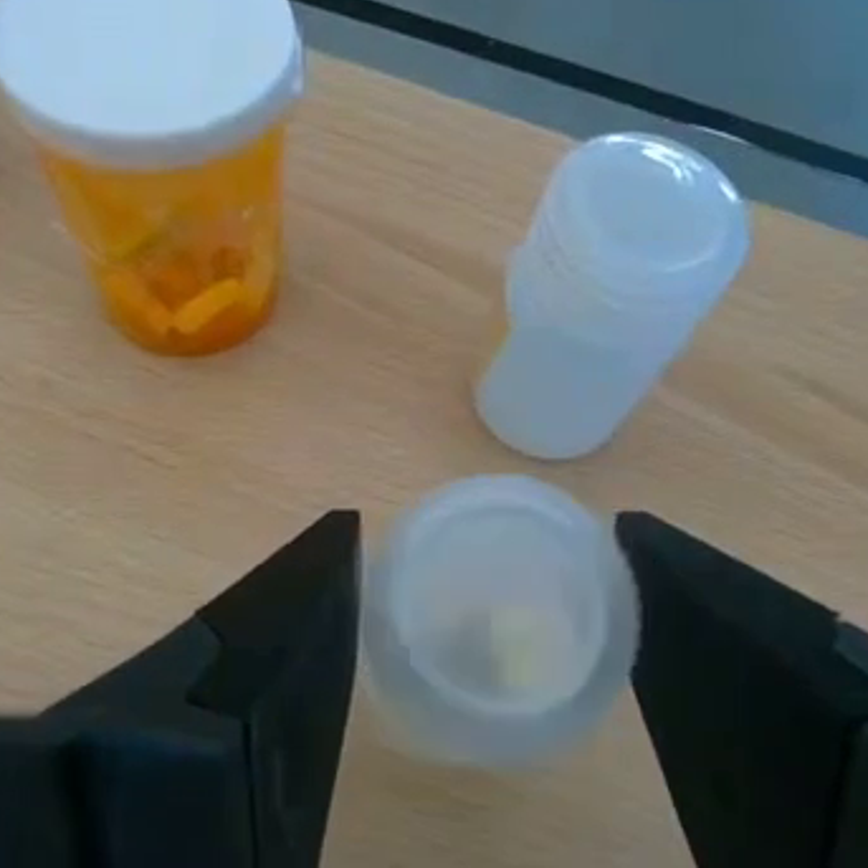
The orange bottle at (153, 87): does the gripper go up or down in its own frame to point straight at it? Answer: Up
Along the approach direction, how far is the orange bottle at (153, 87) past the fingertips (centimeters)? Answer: 3.0 centimeters
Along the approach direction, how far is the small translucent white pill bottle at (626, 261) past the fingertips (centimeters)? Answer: 3.0 centimeters
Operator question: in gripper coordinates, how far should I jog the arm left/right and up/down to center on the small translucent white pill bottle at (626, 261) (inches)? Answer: Right 0.9 inches, then up 1.3 inches
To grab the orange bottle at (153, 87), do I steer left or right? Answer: Left
